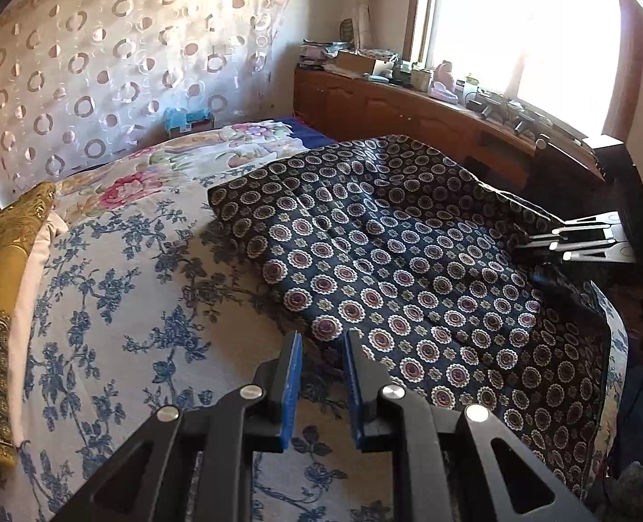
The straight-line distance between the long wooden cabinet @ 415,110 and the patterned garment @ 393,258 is 1334 mm.
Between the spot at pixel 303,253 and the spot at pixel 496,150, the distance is 1204 mm.
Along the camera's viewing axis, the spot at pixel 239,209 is 202 mm out.
